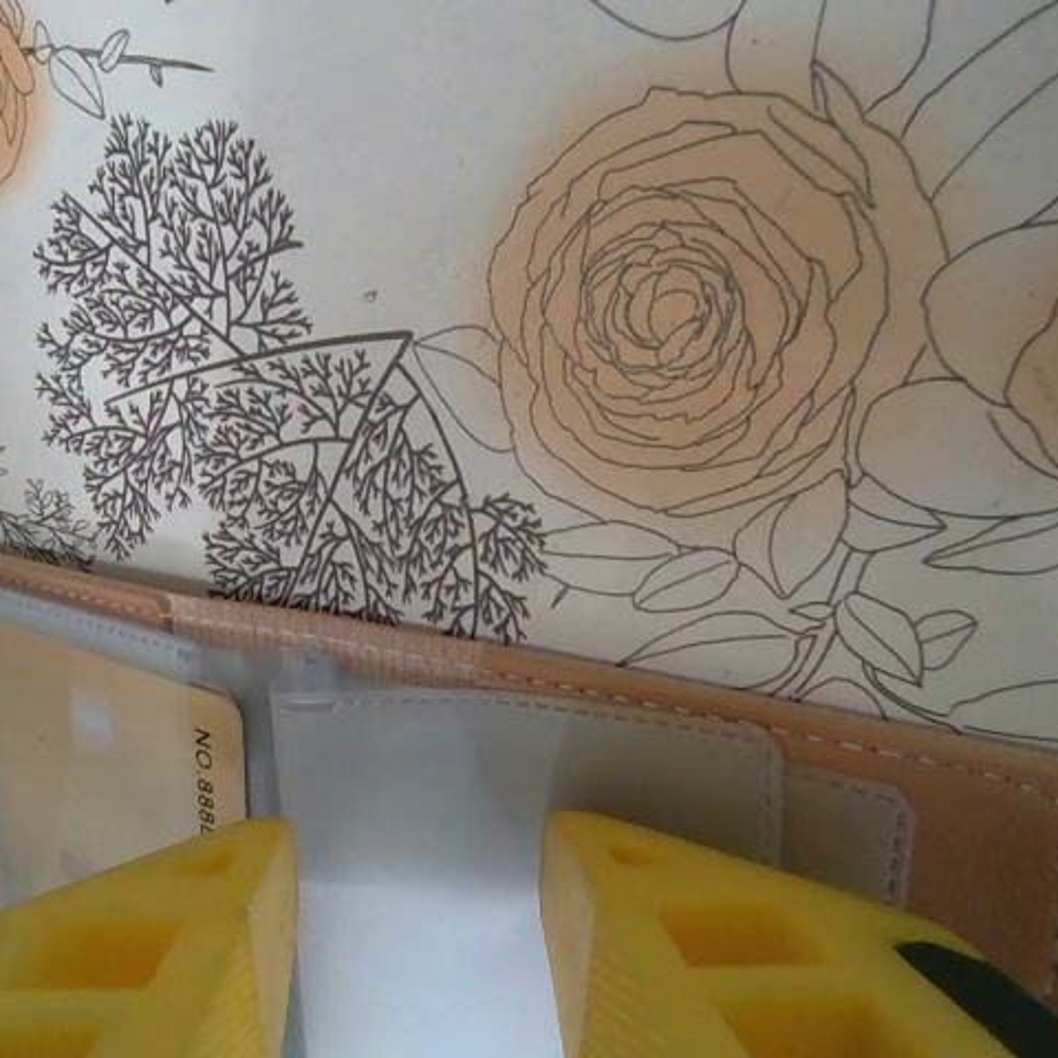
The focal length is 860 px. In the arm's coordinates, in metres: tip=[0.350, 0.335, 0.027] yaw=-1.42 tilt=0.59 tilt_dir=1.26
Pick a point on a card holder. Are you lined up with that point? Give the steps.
Card holder: pixel (992, 827)
Where the gripper would land: (455, 823)
Gap right in the picture ≈ 0.051 m
Gap up in the picture ≈ 0.011 m
Picture right, in the arm's axes = (cos(yaw), sin(yaw)) = (cos(-1.42), sin(-1.42)) = (0.150, -0.989)
Picture up, in the arm's axes = (-sin(yaw), cos(yaw)) = (0.989, 0.150)
Move = gap right × picture right + gap up × picture up = 0.051 × (0.150, -0.989) + 0.011 × (0.989, 0.150) = (0.019, -0.049) m
Goal = tip + move = (0.350, 0.335) + (0.019, -0.049) = (0.369, 0.286) m
Distance to move = √(0.019² + (-0.049)²) = 0.053 m
Lined up (within 0.02 m)? 0.053 ≥ 0.02, so no
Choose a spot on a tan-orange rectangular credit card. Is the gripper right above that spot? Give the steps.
Tan-orange rectangular credit card: pixel (111, 761)
Where the gripper would land: (455, 823)
Gap right in the picture ≈ -0.051 m
Gap up in the picture ≈ -0.002 m
Picture right, in the arm's axes = (cos(yaw), sin(yaw)) = (cos(-1.42), sin(-1.42)) = (0.150, -0.989)
Picture up, in the arm's axes = (-sin(yaw), cos(yaw)) = (0.989, 0.150)
Move = gap right × picture right + gap up × picture up = -0.051 × (0.150, -0.989) + (-0.002) × (0.989, 0.150) = (-0.010, 0.050) m
Goal = tip + move = (0.350, 0.335) + (-0.010, 0.050) = (0.340, 0.385) m
Distance to move = √((-0.010)² + 0.050²) = 0.051 m
Lined up (within 0.02 m)? 0.051 ≥ 0.02, so no
